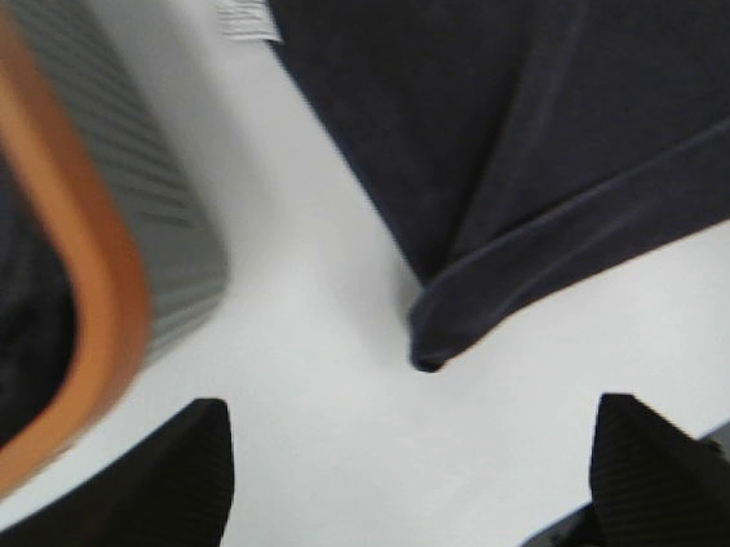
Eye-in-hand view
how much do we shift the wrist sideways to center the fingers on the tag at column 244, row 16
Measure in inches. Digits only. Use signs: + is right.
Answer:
-3.4
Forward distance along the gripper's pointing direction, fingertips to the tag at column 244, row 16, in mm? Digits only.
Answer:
281
